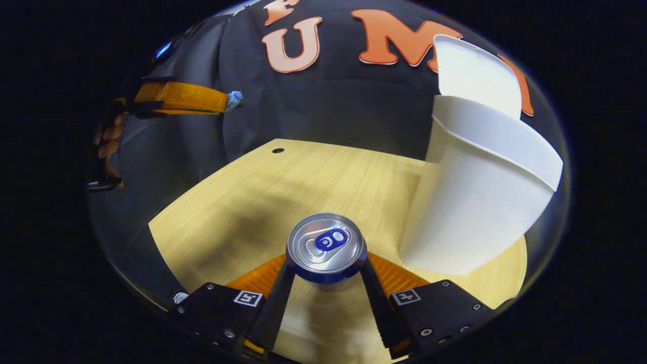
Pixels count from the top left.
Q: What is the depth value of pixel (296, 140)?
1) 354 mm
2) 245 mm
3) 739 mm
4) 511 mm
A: 3)
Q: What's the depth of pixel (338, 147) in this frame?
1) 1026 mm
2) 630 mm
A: 2)
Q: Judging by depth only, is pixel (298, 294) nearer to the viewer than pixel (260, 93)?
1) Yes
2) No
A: 1)
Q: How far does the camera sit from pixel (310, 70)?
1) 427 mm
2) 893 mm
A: 1)
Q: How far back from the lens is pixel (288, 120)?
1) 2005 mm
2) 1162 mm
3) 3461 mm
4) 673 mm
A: 4)
